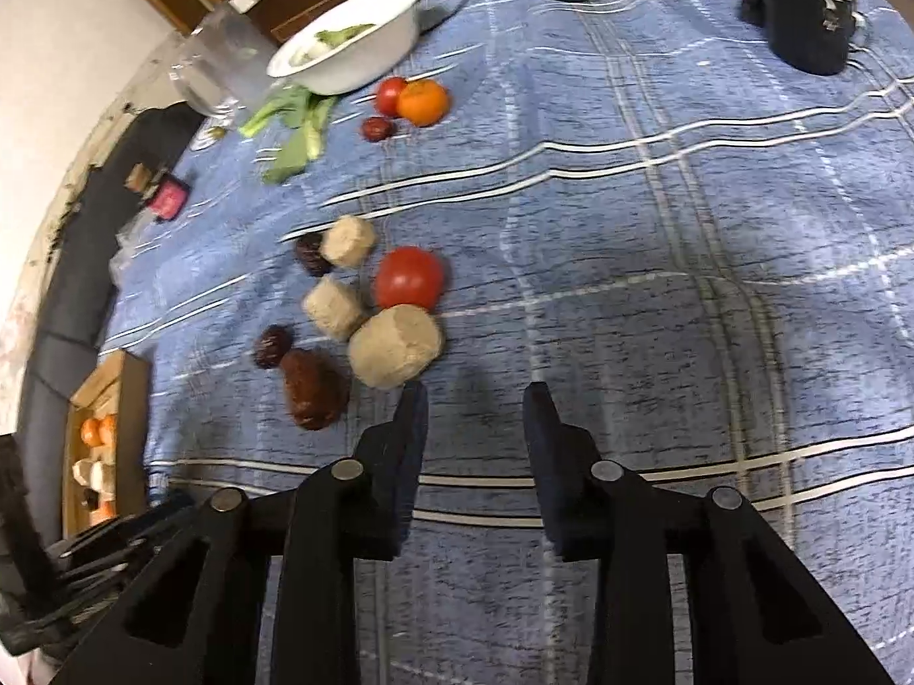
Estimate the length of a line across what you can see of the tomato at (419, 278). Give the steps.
Actual size: about 3.0 cm
Edges: (376, 277), (444, 279)
Size in pixels = sqrt((444 - 376)^2 + (279 - 277)^2) = 68 px
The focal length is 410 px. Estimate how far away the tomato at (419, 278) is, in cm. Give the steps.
Depth = focal length * actual size / size in pixels = 410 * 3.0 / 68 = 18.1 cm
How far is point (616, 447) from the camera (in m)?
0.123
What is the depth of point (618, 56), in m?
0.196
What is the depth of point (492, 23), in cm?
28.0
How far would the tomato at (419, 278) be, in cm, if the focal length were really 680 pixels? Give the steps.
Depth = focal length * actual size / size in pixels = 680 * 3.0 / 68 = 30.0 cm
